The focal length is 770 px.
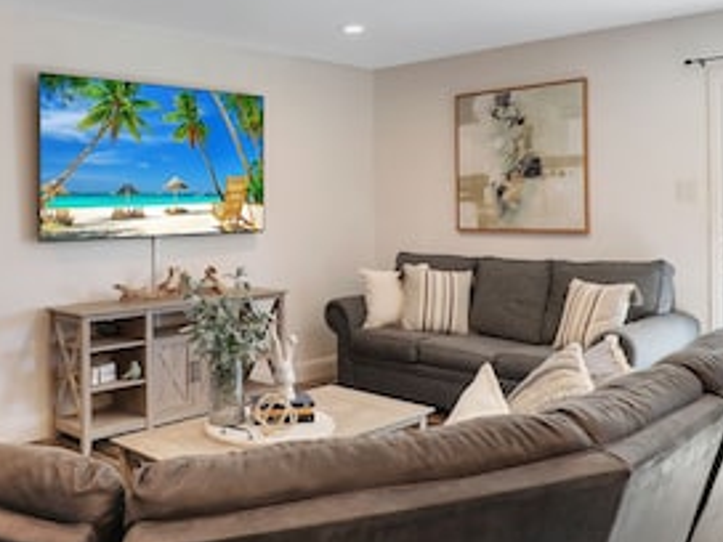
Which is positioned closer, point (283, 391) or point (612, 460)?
point (612, 460)

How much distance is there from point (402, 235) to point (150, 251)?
2143 mm

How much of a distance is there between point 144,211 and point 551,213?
2636 millimetres

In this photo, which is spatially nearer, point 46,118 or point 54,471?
point 54,471

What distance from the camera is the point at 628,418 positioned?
5.12ft

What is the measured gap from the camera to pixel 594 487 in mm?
1360

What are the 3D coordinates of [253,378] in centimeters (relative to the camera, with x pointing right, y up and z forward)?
(-66, -63, 460)

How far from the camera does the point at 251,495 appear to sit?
1172 mm

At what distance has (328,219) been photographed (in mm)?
5842

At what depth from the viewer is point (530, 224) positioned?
5.36 meters

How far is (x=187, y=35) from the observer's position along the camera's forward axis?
4702 mm

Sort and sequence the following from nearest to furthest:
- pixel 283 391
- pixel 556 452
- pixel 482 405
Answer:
1. pixel 556 452
2. pixel 482 405
3. pixel 283 391

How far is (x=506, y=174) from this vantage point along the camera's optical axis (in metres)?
5.44

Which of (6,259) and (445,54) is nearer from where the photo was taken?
(6,259)

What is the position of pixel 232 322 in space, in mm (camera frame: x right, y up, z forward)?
(-575, -219, 3353)

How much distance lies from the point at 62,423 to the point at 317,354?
2132 mm

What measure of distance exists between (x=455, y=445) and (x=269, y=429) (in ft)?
6.02

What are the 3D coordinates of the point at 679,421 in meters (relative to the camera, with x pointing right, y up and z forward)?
(0.63, -0.29, 1.68)

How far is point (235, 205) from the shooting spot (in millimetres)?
5039

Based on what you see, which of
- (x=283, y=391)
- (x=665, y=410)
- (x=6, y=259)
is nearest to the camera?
(x=665, y=410)

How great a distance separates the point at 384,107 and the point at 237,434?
147 inches

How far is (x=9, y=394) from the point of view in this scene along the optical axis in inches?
158

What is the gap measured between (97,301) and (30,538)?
11.3ft
